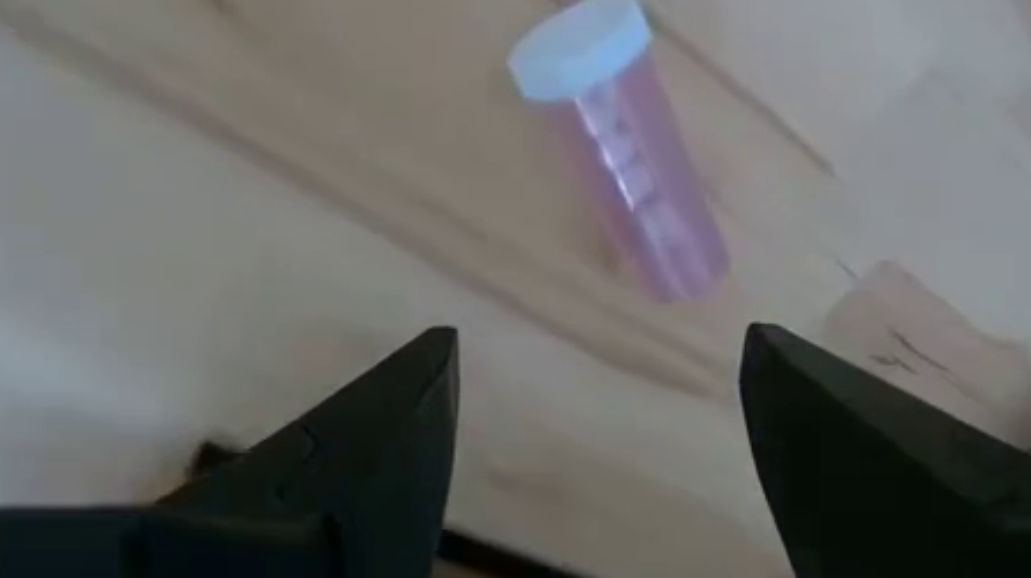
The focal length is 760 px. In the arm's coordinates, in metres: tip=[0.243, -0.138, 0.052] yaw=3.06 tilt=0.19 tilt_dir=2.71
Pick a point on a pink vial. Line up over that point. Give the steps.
Pink vial: at (583, 72)
Going straight down, the gripper lands at: (529, 198)
Error right in the image: about 0.010 m
Error up in the image: about 0.029 m
Image right, in the arm's axes = (cos(yaw), sin(yaw)) = (cos(3.06), sin(3.06)) = (-0.997, 0.082)
Image up, in the arm's axes = (-sin(yaw), cos(yaw)) = (-0.082, -0.997)
Move = error right * image right + error up * image up = 0.010 * (-0.997, 0.082) + 0.029 * (-0.082, -0.997) = (-0.012, -0.028) m
Target = tip + move = (0.243, -0.138) + (-0.012, -0.028) = (0.231, -0.166) m
Distance to move = sqrt((-0.012)^2 + (-0.028)^2) = 0.030 m
Lined up to begin with (within 0.02 m)? 0.030 >= 0.02, so no
